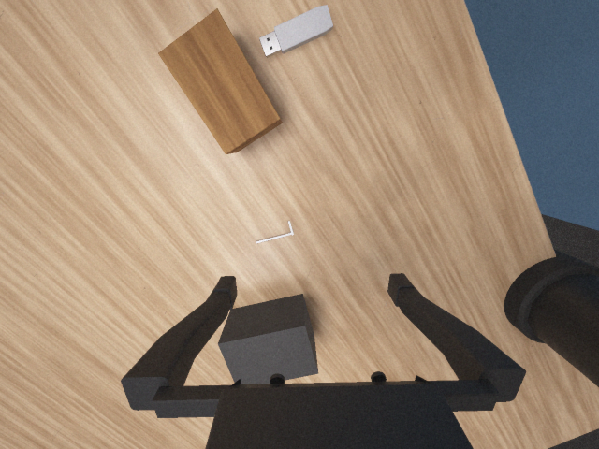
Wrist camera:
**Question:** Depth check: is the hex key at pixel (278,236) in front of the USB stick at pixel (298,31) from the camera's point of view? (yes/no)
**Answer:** No.

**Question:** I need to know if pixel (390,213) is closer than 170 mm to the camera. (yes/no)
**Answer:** No.

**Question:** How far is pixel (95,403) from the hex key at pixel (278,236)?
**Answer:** They're about 299 mm apart.

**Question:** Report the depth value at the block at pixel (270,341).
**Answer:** Maybe 207 mm.

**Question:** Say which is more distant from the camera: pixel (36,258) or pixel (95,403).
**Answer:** Pixel (95,403), by depth.

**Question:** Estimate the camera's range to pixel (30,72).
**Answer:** 180 mm.

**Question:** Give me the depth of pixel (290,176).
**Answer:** The camera is 209 mm from pixel (290,176).

